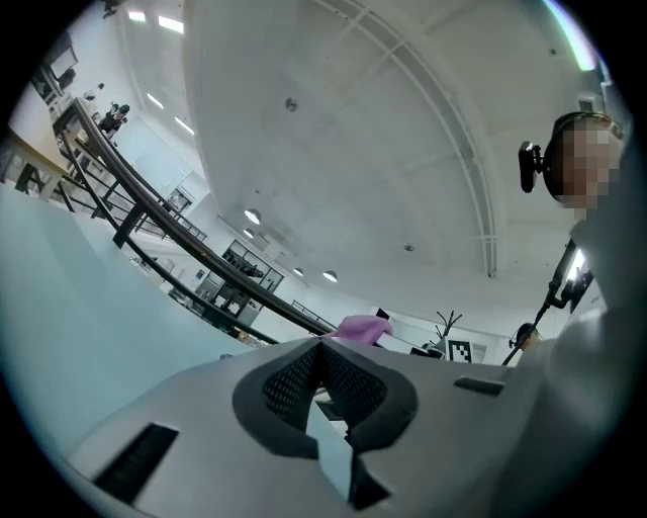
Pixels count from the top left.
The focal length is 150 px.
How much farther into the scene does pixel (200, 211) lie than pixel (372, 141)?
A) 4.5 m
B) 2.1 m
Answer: B
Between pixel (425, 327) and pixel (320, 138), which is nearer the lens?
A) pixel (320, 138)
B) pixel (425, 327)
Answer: A
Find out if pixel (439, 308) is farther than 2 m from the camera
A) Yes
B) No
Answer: A
